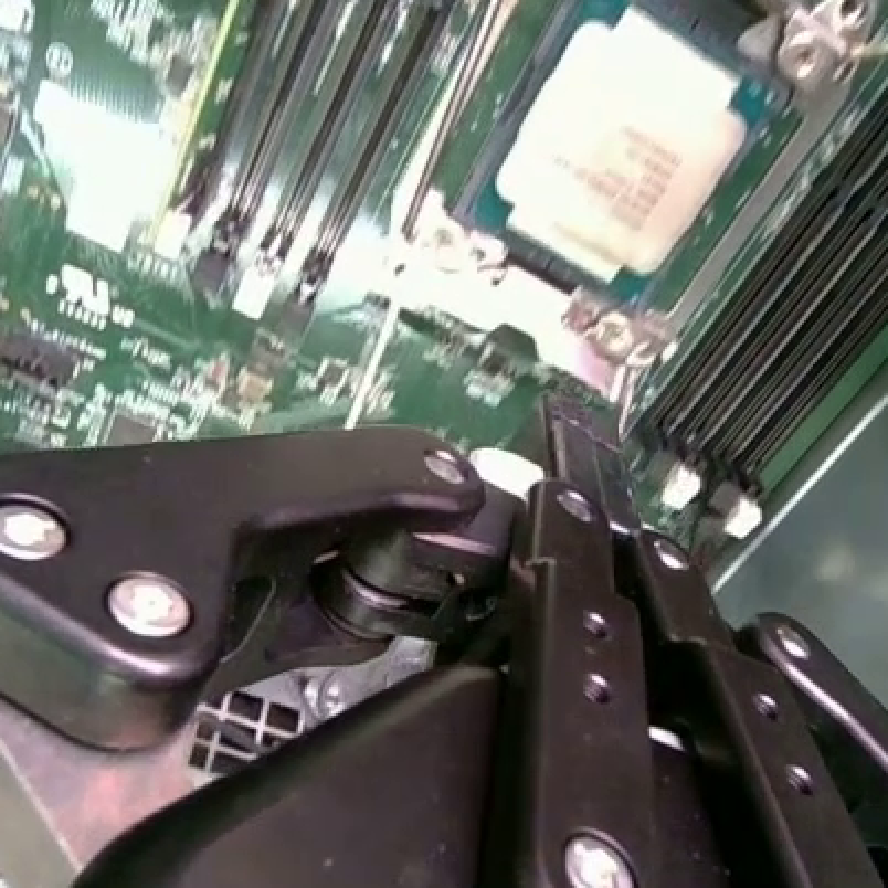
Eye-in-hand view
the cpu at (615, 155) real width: 4.3 cm
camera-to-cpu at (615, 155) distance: 18.4 cm
